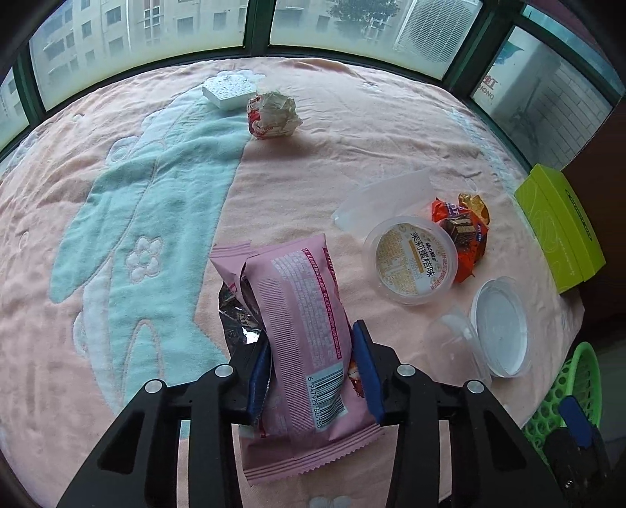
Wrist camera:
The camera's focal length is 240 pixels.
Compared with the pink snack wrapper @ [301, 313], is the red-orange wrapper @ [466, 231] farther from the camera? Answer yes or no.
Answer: yes
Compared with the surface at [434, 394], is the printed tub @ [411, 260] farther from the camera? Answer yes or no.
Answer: yes
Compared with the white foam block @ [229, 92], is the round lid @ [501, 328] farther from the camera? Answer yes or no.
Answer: no
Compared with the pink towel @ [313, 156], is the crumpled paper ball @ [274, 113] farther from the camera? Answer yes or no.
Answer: no
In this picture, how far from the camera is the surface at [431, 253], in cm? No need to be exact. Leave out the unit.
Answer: 15
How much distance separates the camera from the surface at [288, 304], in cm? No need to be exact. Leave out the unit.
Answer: 10
